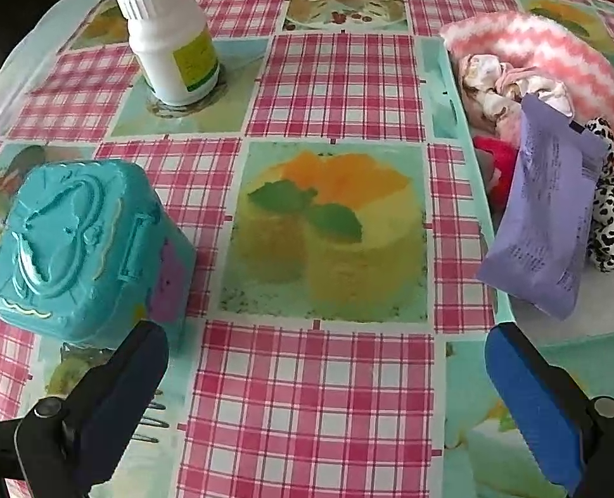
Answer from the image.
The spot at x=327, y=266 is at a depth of 216 millimetres.
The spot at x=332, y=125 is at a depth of 257 millimetres.
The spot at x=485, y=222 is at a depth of 191 millimetres.
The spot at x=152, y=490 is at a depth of 166 millimetres.
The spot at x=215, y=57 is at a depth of 269 millimetres.
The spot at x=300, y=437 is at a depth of 177 millimetres.
